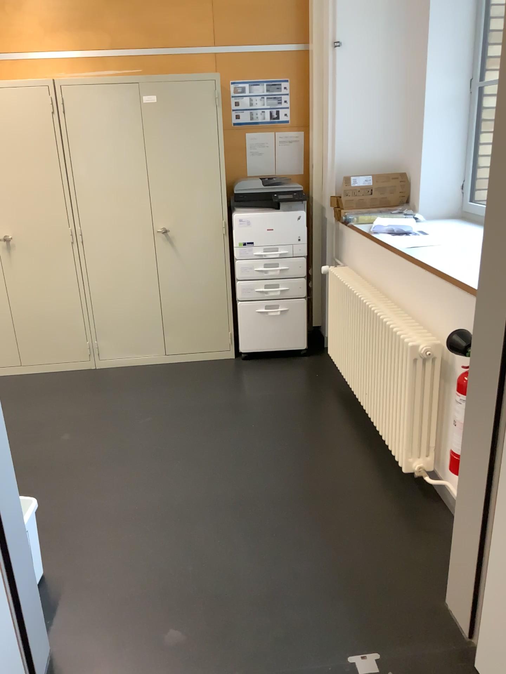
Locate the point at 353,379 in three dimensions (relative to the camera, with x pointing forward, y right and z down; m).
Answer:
(3.19, 0.58, 0.28)

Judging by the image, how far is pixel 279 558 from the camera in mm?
2107

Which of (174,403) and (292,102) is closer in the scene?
(174,403)

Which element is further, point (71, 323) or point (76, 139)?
point (71, 323)

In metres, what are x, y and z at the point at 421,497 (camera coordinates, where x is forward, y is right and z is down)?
(2.43, 0.74, 0.73)

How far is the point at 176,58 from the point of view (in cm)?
387

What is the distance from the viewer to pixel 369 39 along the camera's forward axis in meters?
3.60

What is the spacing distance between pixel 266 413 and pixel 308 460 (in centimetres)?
56

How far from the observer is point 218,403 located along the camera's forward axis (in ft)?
11.1

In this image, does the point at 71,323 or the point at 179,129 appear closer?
the point at 179,129

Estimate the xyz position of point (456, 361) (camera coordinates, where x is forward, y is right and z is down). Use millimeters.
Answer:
(2014, 733, 112)

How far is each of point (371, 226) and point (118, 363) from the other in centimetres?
200

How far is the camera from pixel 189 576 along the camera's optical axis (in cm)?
203

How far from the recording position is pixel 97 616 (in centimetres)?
188

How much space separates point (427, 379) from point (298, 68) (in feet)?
8.88

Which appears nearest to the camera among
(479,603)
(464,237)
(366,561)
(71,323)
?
(479,603)

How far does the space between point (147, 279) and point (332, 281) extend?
1.29 m

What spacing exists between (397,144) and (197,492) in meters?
2.68

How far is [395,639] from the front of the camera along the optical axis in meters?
1.74

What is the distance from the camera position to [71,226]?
145 inches

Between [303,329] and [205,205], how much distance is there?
110cm

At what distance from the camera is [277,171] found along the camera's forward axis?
418 centimetres

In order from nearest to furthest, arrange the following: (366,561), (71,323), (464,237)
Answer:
(366,561)
(464,237)
(71,323)
